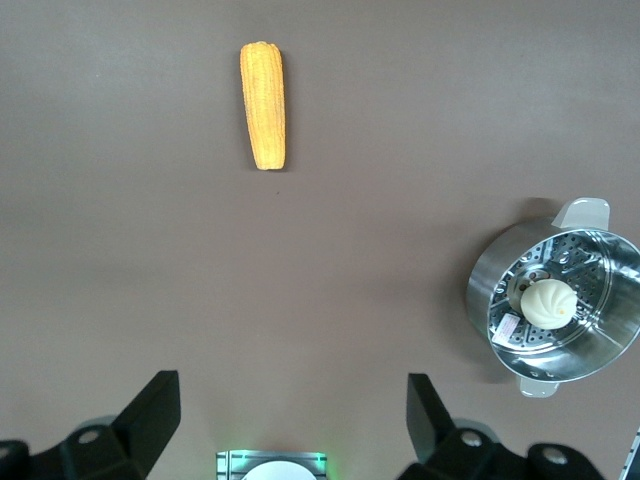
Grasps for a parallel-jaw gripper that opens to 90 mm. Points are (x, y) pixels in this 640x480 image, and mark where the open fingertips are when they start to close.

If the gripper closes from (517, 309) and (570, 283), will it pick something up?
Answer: Yes

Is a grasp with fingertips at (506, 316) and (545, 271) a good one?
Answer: No

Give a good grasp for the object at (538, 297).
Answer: [[526, 323], [566, 279]]

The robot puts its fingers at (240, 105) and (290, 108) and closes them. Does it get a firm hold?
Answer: Yes

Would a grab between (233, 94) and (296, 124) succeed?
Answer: Yes

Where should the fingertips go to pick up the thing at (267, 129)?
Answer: [[239, 110], [292, 107]]

